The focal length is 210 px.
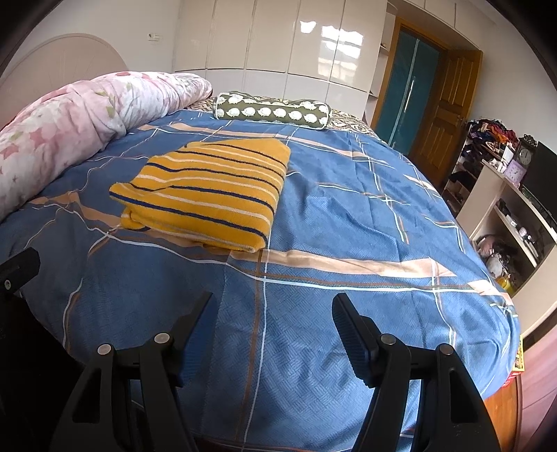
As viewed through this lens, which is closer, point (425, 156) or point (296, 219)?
point (296, 219)

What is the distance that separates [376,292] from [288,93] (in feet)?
7.279

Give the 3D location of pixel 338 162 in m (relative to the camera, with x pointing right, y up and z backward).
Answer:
(0.153, 0.186, -0.475)

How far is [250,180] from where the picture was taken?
0.272 m

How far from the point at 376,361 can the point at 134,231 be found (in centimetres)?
27.9

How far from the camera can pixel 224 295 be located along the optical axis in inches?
7.40

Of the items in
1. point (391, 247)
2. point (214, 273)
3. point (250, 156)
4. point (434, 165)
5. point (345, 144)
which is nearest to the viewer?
point (214, 273)

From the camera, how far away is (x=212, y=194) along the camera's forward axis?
0.242m

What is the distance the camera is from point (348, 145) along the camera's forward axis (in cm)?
58.4

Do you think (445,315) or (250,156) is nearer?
(445,315)

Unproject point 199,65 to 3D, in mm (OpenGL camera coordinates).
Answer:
(-785, 1824, -1581)

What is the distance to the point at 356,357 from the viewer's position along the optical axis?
74 millimetres

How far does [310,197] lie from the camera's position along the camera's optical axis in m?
0.316

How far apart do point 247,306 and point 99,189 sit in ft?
1.137

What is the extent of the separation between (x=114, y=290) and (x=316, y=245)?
0.768ft

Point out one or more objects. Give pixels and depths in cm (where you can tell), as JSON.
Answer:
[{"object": "rolled pink floral quilt", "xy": [70, 118]}, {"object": "blue plaid bedspread", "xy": [348, 215], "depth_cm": 29.3}, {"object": "green patterned bolster", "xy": [275, 111], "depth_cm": 63.6}]

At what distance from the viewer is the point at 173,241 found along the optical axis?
22.8 cm

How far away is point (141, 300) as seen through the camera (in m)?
0.170
